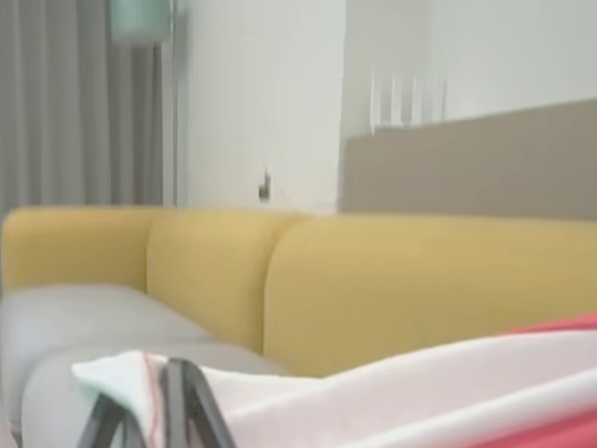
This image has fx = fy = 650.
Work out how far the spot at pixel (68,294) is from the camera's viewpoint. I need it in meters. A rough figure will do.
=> 2.25 meters
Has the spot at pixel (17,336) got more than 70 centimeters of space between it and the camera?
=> yes
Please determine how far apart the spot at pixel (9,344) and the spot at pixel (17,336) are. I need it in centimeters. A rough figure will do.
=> 9 centimeters
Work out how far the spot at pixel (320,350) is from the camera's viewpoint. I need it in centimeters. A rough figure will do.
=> 141 centimeters
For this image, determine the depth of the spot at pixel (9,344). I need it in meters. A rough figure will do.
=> 1.78 meters
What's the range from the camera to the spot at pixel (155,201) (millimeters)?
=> 3757 millimeters
